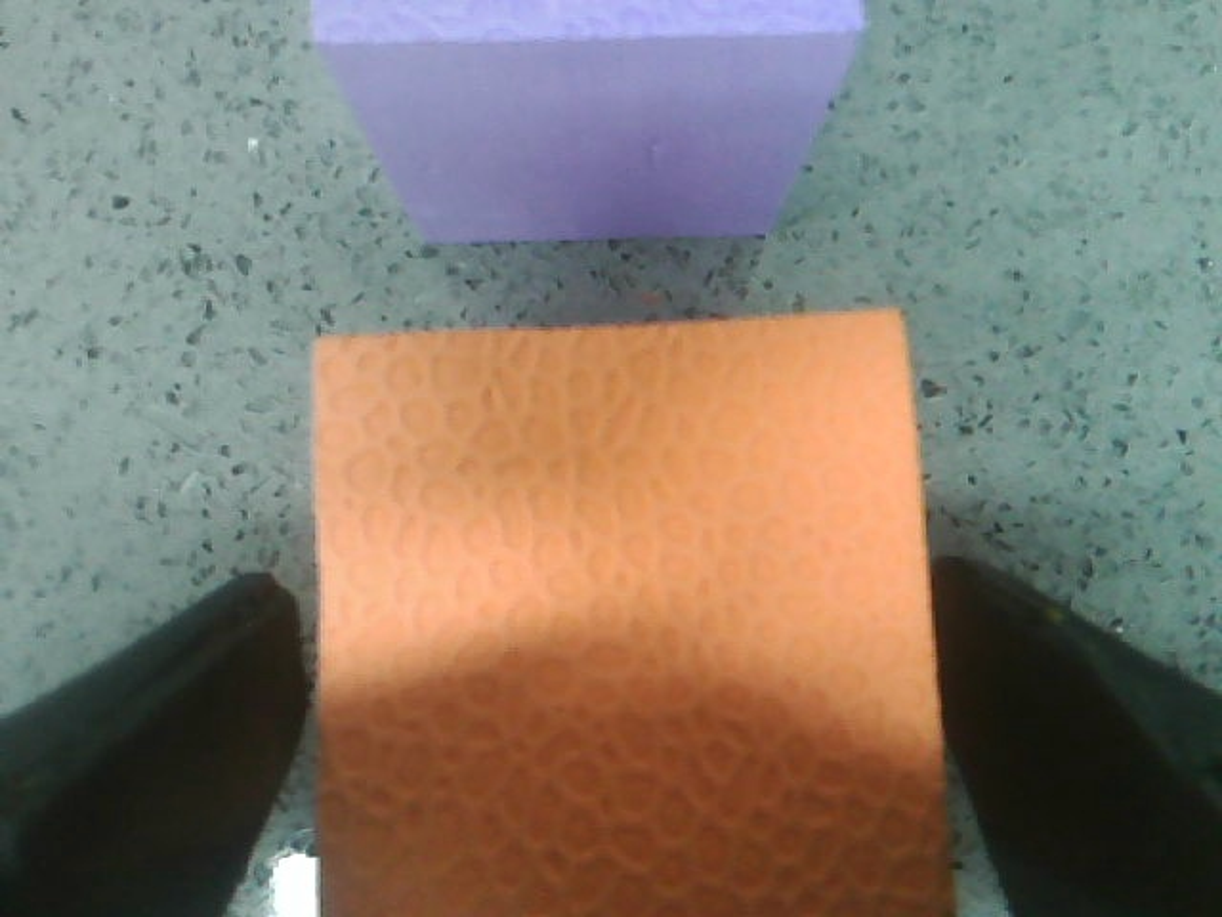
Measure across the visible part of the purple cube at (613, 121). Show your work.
Real size ≈ 5.8 cm
Edge pixels: (361, 121), (821, 121)
Size in the image = 821 − 361 = 460 px
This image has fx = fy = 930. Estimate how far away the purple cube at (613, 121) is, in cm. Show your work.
Depth = focal length × real size ÷ size in the image = 930 × 5.8 ÷ 460 = 11.7 cm
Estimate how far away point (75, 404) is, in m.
0.154
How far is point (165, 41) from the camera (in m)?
0.167
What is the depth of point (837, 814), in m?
0.086
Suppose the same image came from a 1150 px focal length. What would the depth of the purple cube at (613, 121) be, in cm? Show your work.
Depth = focal length × real size ÷ size in the image = 1150 × 5.8 ÷ 460 = 14.5 cm
